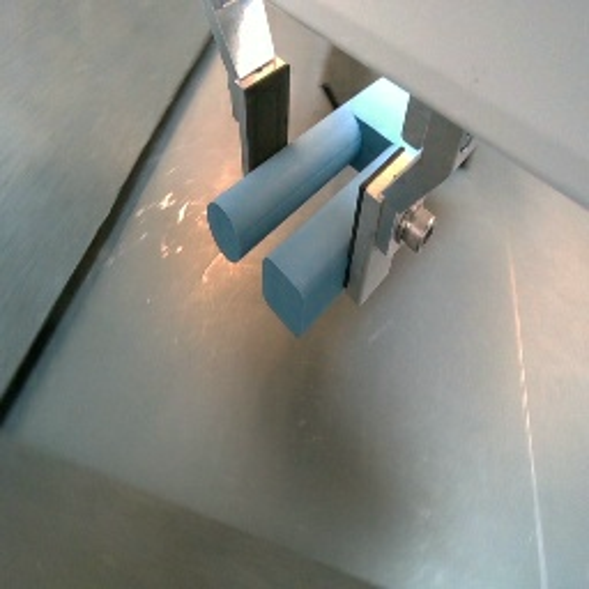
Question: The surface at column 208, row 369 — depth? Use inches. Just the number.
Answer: 7.5

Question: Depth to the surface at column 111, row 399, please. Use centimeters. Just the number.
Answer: 18.4

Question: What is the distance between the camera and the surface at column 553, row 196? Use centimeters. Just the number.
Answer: 23.8

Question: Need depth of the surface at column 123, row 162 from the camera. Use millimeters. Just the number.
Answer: 244

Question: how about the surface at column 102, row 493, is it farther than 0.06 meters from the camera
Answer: Yes

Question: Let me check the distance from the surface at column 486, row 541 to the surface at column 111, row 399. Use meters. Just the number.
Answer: 0.181

